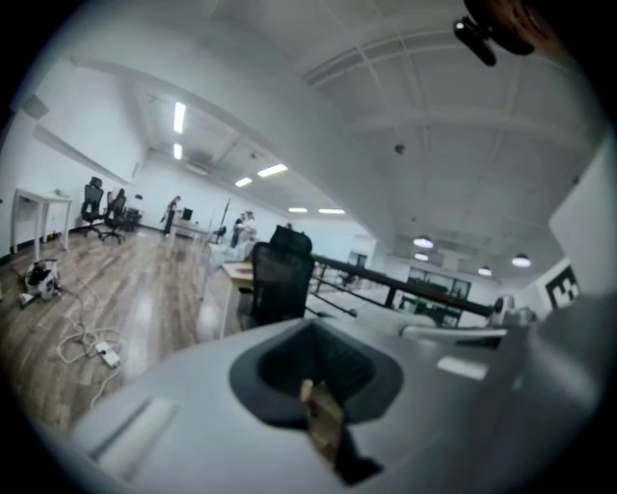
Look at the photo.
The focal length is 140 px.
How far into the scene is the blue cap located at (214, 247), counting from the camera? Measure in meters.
blue cap not visible
